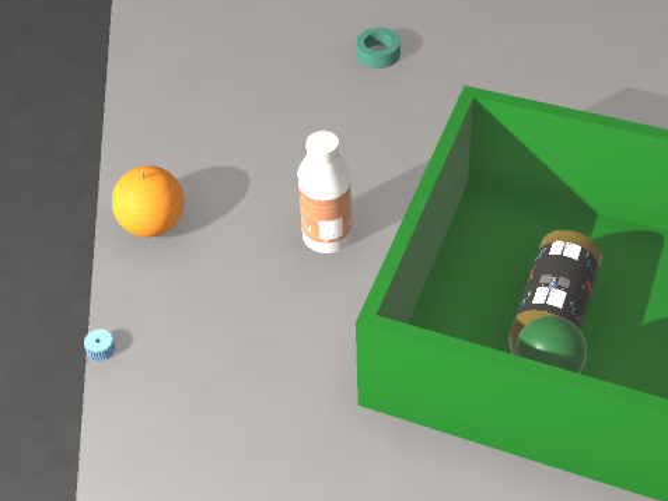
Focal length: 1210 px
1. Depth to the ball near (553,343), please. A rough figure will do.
99 cm.
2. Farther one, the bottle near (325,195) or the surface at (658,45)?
The surface at (658,45).
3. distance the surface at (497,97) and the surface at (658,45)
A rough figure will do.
31 cm.
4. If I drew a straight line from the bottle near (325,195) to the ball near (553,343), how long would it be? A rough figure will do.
26 cm.
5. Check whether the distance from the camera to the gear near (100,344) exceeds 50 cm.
Yes.
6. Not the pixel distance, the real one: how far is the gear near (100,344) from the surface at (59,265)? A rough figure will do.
104 cm.
